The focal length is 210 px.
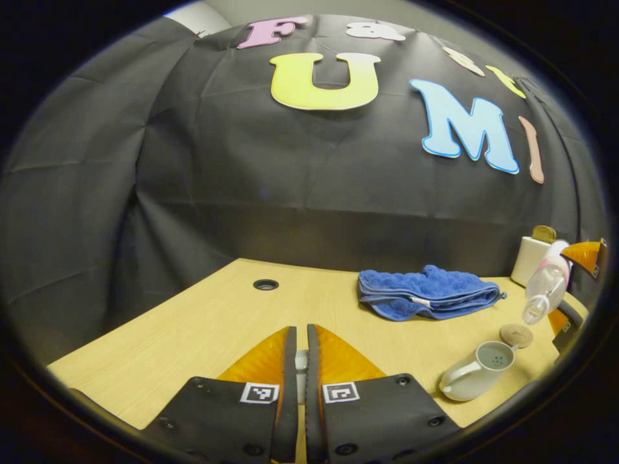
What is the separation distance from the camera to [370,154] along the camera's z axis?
1.597ft

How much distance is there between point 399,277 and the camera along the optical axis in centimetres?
42.8

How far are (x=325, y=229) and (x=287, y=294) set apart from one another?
0.220m

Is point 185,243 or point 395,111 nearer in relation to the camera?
point 395,111

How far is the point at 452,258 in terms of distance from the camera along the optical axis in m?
0.486

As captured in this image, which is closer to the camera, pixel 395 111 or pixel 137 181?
pixel 395 111

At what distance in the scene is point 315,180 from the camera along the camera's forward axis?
518mm

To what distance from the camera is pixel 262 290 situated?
0.415m

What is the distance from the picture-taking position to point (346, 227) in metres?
0.527

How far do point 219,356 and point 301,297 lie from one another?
23.4 centimetres

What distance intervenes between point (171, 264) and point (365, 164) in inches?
27.84

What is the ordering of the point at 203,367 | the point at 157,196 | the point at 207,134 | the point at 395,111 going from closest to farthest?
the point at 203,367, the point at 395,111, the point at 207,134, the point at 157,196

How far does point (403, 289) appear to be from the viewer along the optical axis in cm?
35.7

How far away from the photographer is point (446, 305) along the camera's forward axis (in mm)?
322

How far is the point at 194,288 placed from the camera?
1.207ft

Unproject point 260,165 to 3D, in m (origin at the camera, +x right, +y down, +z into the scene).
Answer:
(-0.131, -0.205, 0.517)

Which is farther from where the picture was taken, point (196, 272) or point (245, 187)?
point (196, 272)

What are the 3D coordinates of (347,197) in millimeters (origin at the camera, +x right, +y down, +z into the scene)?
(98, -99, 511)

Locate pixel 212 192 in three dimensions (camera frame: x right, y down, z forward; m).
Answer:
(-0.279, -0.132, 0.540)

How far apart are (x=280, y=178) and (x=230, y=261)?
13.12 inches

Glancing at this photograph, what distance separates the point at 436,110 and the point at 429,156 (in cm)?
18.9

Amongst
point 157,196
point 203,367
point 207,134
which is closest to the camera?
point 203,367

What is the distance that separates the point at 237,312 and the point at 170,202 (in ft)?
1.559
